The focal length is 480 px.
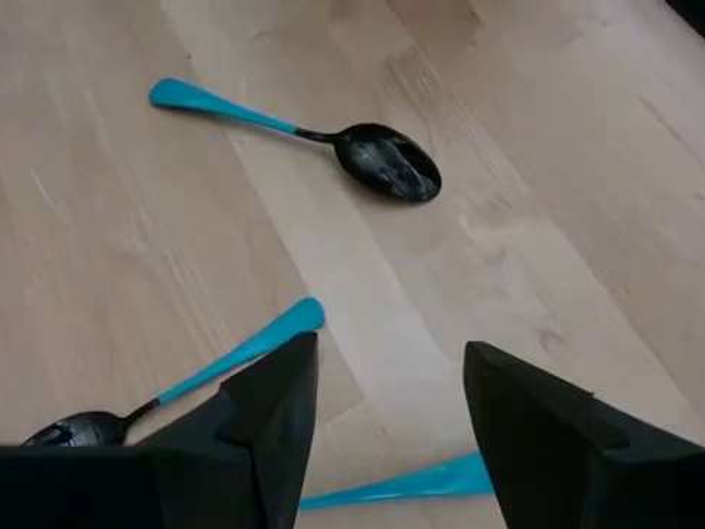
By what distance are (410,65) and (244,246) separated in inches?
6.28

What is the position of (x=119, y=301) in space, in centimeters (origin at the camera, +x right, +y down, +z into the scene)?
(-13.1, 2.1, 26.6)

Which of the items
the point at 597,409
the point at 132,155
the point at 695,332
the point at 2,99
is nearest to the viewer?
the point at 597,409

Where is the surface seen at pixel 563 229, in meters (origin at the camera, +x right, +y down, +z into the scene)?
(0.118, -0.019, 0.266)

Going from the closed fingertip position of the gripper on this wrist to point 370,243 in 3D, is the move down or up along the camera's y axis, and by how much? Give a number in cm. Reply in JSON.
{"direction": "up", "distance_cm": 3.1}

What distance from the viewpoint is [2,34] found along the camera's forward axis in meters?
0.341

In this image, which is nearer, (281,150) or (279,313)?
(279,313)

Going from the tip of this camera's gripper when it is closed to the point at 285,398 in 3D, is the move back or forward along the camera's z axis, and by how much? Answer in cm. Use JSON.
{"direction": "back", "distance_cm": 3.6}

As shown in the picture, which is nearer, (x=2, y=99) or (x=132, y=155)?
(x=132, y=155)

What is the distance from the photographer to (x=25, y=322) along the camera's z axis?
0.871ft

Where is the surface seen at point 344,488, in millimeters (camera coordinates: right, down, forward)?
(-4, 108, 227)

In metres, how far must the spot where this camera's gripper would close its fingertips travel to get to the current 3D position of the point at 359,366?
0.142

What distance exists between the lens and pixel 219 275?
0.268 metres

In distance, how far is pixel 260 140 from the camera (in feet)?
0.976

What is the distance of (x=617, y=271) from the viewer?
0.841ft

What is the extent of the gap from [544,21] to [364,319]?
23.5 cm

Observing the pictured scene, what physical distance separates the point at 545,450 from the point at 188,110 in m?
0.302

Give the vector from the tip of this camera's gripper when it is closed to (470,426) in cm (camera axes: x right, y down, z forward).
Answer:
(4.8, 6.1, 12.4)

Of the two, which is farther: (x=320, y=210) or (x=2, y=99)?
(x=2, y=99)

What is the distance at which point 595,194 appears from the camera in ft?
0.893

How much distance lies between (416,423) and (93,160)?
0.252 m

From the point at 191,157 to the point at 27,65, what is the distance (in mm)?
150

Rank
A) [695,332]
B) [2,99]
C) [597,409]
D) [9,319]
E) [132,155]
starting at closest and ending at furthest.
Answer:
[597,409] → [695,332] → [9,319] → [132,155] → [2,99]

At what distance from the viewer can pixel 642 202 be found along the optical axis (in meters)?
0.269

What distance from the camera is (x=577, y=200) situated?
27.1 centimetres

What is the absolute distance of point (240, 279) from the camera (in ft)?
0.875

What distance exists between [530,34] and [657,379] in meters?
0.226
